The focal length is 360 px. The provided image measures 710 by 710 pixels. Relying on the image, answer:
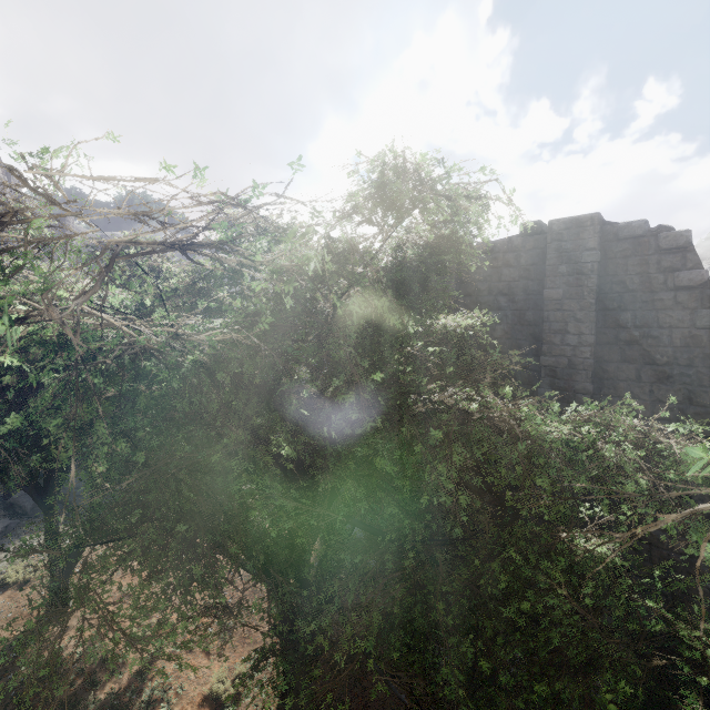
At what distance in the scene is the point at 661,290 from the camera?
9.10 metres

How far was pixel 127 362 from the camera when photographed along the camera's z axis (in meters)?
2.23

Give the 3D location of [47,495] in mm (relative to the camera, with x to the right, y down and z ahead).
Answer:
(-8618, 3928, 9938)

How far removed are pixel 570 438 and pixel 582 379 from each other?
7.26 metres

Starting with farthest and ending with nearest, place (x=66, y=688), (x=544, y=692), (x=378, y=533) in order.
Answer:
1. (x=378, y=533)
2. (x=66, y=688)
3. (x=544, y=692)

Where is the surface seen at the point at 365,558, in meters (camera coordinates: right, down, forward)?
(0.15, 2.92, 5.09)

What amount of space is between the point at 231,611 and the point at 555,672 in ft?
15.4

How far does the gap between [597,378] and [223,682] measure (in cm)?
1277

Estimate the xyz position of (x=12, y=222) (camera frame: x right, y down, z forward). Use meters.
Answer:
(-1.54, -0.60, 1.59)

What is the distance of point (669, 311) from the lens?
9.01 meters

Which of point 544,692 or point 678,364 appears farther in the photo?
point 678,364

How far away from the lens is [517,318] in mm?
11570

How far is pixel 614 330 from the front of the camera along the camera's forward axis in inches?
386

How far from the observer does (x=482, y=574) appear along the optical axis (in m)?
4.57

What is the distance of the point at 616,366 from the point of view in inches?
385

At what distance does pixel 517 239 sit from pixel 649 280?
148 inches

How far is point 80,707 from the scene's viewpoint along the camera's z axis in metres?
8.06

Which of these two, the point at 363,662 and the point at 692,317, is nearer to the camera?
the point at 692,317

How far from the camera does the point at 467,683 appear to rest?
349cm

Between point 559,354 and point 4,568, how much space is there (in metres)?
18.9

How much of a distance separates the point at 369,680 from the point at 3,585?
11.6 metres

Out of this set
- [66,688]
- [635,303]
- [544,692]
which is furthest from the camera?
[635,303]
